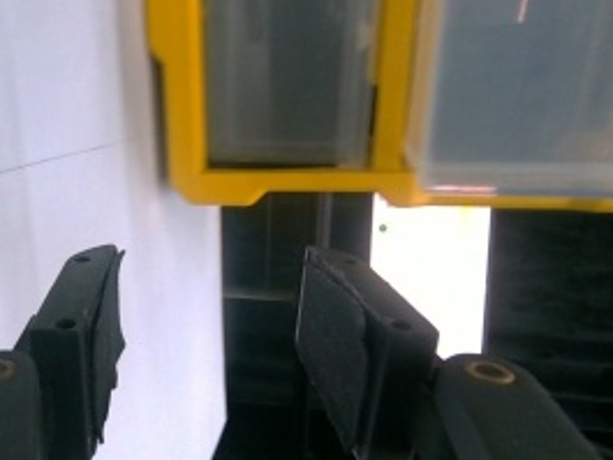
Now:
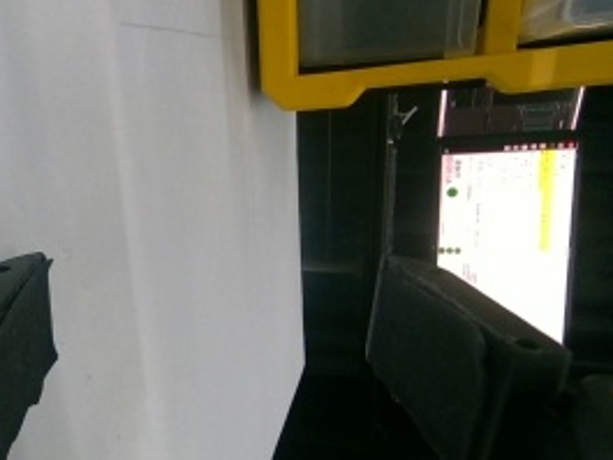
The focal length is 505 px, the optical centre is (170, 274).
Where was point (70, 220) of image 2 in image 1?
out of view
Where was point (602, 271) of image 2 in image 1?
[515, 303]
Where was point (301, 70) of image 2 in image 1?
[209, 165]
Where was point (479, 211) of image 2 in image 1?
[409, 244]
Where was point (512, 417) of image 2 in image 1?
on the gripper
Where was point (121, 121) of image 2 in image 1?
out of view
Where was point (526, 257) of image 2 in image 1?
[449, 289]
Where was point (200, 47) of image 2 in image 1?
[96, 160]
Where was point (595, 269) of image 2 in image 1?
[509, 301]
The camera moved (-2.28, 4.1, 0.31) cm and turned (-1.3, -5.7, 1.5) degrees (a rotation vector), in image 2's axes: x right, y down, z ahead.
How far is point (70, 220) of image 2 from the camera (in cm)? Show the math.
Match in image 1: out of view, so can't triangulate
Estimated depth ≈ 12.6 cm
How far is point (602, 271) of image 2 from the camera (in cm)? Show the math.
Match in image 1: (515, 303)
Lens distortion: small
Without the rotation = (515, 303) rotated by (1.3, 5.7, -1.5) degrees = (595, 283)
Disparity in y = 283 - 271 = 12 px
Pixels from centre = 283 - 274 = 9 px
Depth = (focal length · move down - pixels from centre · move ahead) / disparity = (505 · 4.1 - 9 · 0.31) / 12 = (2070.5 - 2.79) / 12 = 2067.71 / 12 = 172.3 cm
